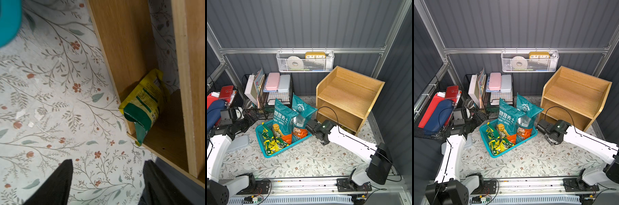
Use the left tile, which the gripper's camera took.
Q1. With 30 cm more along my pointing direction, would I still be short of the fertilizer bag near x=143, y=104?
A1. No.

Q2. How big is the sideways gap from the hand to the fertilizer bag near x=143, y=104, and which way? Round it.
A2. Close to 8 cm right.

